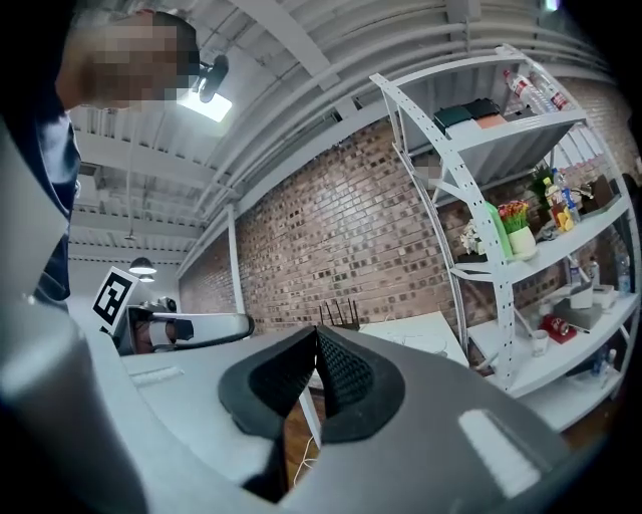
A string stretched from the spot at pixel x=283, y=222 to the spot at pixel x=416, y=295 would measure 1.37 metres.
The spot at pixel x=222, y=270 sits 2.31 metres from the camera.
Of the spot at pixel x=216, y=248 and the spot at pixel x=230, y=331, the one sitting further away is the spot at pixel x=216, y=248.
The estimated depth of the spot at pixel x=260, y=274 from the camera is 1.72 metres.
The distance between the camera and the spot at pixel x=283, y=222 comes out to 1.57 metres.
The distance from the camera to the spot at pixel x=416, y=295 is 0.88 metres.
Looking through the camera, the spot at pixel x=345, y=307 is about 1.14 metres away.
